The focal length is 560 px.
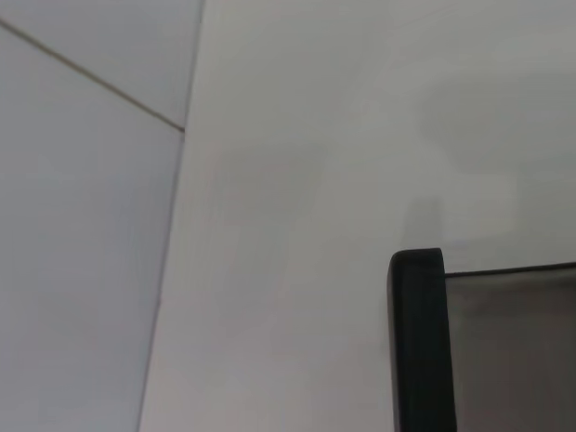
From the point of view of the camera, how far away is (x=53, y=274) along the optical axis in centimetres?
33.8

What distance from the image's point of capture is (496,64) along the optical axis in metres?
0.313

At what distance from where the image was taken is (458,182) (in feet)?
1.000

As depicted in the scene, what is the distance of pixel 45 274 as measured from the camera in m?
0.334

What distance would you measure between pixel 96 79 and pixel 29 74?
0.047 m

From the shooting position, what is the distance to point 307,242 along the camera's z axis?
349mm

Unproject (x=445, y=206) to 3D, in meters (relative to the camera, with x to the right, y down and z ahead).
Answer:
(0.084, -0.005, 0.305)

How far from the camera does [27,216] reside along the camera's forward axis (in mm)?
327

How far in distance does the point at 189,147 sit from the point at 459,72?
8.16 inches

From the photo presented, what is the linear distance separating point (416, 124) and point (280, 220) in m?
0.104

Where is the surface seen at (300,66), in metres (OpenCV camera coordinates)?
(0.009, -0.105, 0.397)

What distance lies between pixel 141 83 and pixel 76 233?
0.122 metres

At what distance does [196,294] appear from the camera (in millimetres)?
390

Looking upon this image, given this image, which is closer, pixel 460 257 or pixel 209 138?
pixel 460 257

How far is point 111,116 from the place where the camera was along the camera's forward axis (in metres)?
0.382

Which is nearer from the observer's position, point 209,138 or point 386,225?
point 386,225

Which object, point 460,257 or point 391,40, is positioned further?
point 391,40

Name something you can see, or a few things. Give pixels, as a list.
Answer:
- case [419,346]
